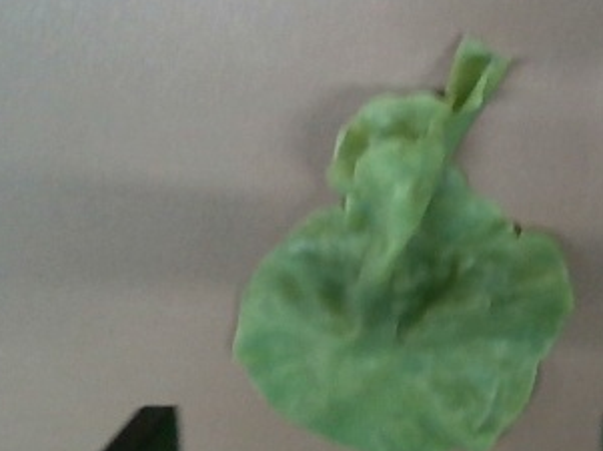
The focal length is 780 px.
### Is distance camera to the point at (415, 313) smaller than 10 centimetres? Yes or no?
No

### Guess how far the point at (457, 433) is from the lens. Tell me briefly.
It's 26.7 centimetres away.

### Is the point at (505, 313) less than 34 centimetres out from the lens? Yes or no?
Yes

### Let me know the depth of the lettuce leaf at (405, 315). Tell me briefly.
Around 25.5 centimetres.

### Camera distance of the point at (567, 399)? Tell me briefly.
I'd estimate 25.9 centimetres.

### Distance between the lettuce leaf at (405, 315) and the point at (409, 215) please
Tell me briefly.
Roughly 3.8 centimetres.

### Depth to the point at (409, 215), please. Tell me briefly.
Around 23.4 centimetres.

